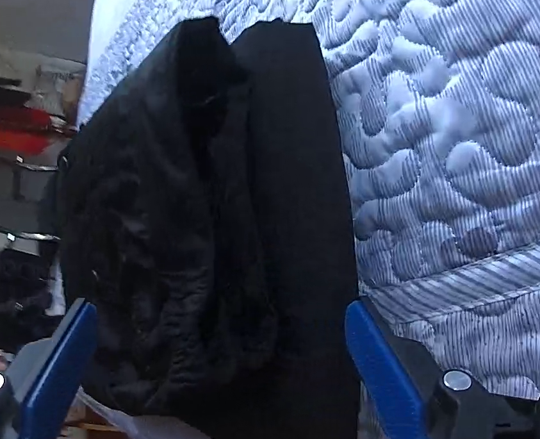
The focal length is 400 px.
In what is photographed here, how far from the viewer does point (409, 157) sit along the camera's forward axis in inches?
6.00

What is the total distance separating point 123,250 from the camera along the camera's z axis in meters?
0.187

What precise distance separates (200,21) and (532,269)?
0.161m

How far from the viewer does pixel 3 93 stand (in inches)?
70.40

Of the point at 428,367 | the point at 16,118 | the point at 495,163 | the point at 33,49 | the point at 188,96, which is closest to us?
the point at 428,367

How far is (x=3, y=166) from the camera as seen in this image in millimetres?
1729

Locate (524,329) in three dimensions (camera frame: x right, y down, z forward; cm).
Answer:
(9.3, 4.0, 11.6)

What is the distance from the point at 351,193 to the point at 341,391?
0.291ft

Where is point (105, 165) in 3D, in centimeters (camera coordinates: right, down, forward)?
(-8.5, -2.7, 18.9)

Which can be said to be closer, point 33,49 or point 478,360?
point 478,360

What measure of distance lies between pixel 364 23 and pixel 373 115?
4.7cm

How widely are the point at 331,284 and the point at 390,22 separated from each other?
0.117m

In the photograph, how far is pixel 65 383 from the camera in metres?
0.084

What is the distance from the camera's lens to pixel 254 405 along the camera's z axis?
164mm

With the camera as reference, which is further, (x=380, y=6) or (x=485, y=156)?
(x=380, y=6)

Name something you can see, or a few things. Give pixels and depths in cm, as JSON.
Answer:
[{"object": "pants", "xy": [221, 235], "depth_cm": 15.2}]

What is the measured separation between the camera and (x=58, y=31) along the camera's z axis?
2.299 m

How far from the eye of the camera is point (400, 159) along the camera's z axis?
15.6 centimetres
